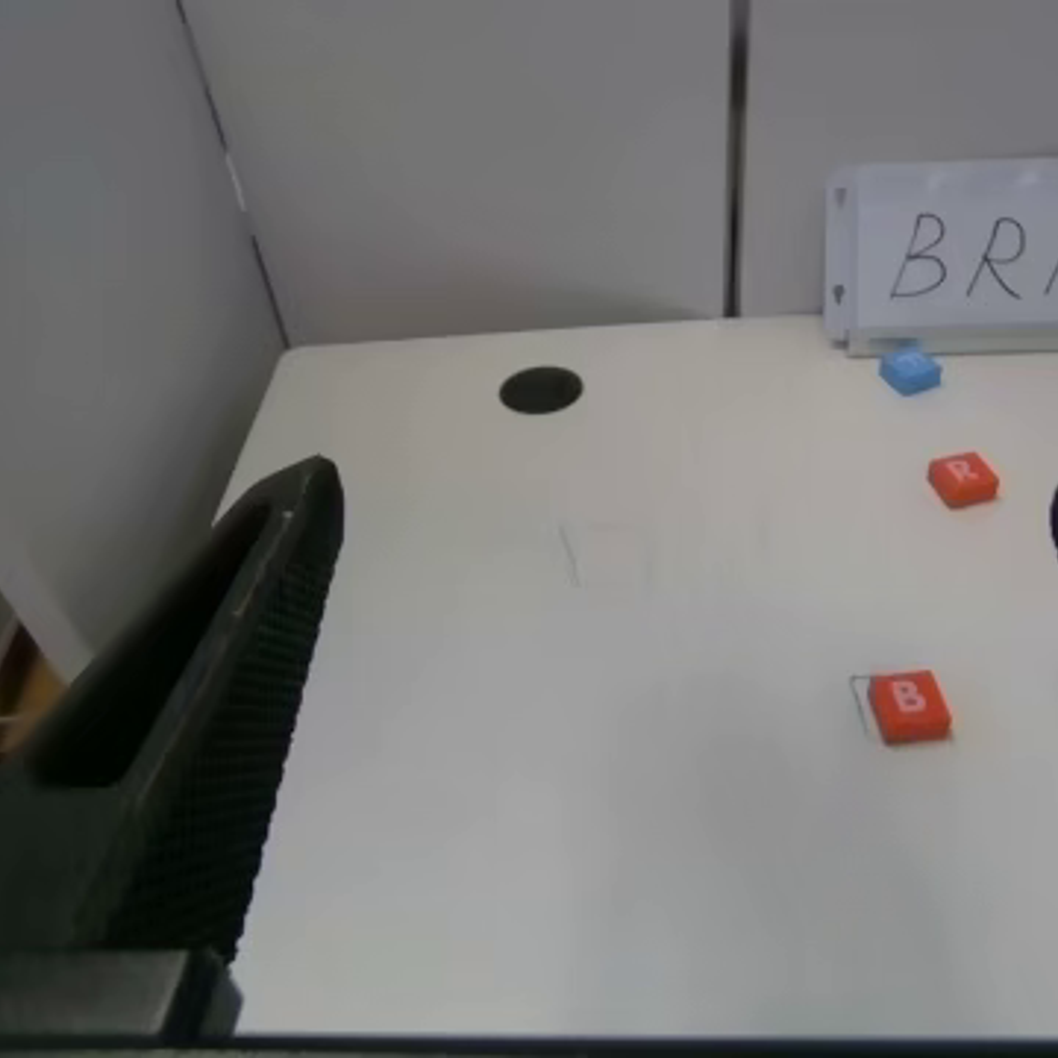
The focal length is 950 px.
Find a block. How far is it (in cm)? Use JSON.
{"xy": [906, 695], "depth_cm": 44.1}
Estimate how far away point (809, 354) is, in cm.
68.2
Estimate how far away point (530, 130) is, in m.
0.645
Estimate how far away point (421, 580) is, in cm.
53.3
